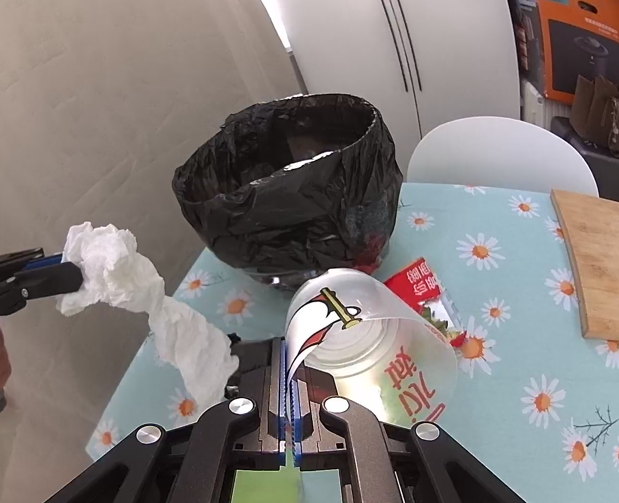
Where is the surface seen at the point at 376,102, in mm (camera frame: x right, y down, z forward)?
(322, -692, 1226)

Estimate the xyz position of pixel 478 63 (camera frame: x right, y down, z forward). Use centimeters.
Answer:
(72.0, -78.4, 89.2)

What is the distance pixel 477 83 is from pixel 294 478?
140.2 centimetres

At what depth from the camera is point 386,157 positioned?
256 mm

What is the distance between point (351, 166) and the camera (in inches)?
9.14

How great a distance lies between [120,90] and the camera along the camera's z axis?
48.4 cm

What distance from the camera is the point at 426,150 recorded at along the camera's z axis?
50.1 cm

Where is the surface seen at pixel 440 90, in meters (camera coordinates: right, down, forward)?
(0.584, -0.706, 1.062)

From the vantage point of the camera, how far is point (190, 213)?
10.38 inches

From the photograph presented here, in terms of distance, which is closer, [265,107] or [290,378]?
[290,378]

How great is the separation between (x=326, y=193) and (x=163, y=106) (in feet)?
1.998

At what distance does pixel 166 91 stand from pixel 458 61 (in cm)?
110.4

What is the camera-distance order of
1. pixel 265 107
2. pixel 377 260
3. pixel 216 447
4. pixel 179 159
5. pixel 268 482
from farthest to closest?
pixel 179 159 > pixel 265 107 > pixel 377 260 > pixel 268 482 > pixel 216 447

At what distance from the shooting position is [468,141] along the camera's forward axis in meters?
0.463

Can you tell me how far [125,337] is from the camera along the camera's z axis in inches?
21.94

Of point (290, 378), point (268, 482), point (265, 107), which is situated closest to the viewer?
point (290, 378)

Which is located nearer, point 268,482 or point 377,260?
point 268,482

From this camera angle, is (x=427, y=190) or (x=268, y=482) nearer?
(x=268, y=482)

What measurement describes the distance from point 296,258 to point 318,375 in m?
0.149

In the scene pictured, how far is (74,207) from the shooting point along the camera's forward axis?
0.437m

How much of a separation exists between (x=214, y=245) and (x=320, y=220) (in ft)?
0.347

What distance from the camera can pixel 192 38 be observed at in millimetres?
635

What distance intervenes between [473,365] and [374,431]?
24.4 centimetres
